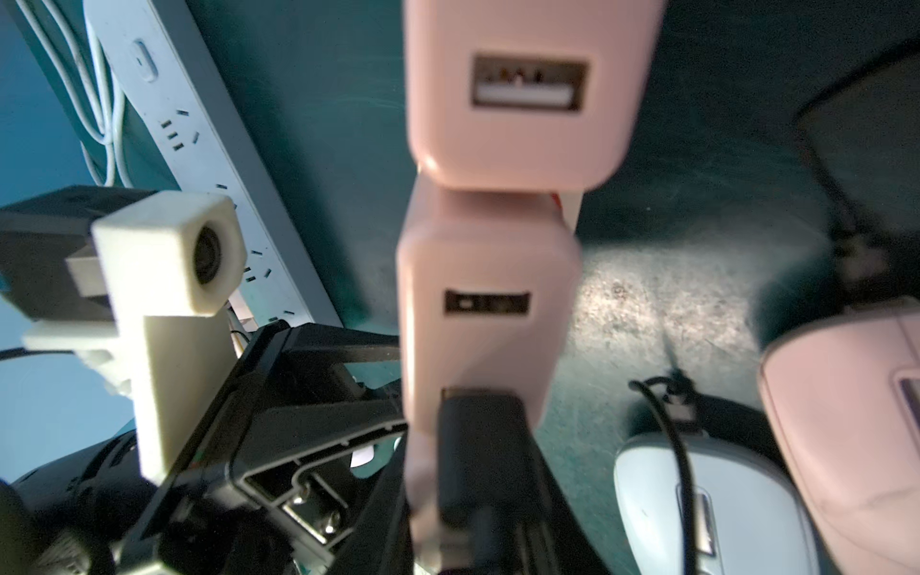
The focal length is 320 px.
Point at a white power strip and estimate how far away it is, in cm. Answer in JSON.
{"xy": [158, 54], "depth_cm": 17.8}
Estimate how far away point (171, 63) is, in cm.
17.7
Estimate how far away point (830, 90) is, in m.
0.08
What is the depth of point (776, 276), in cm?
9.6
